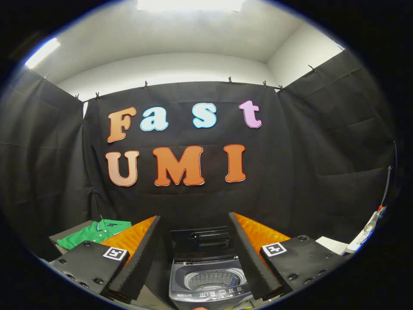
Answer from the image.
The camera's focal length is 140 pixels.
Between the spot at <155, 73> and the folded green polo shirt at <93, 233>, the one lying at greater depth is the spot at <155, 73>.
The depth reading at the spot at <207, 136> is 42.0 inches.
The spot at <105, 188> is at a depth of 36.2 inches.
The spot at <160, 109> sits 41.4 inches from the camera.
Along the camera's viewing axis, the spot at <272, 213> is 40.6 inches out.
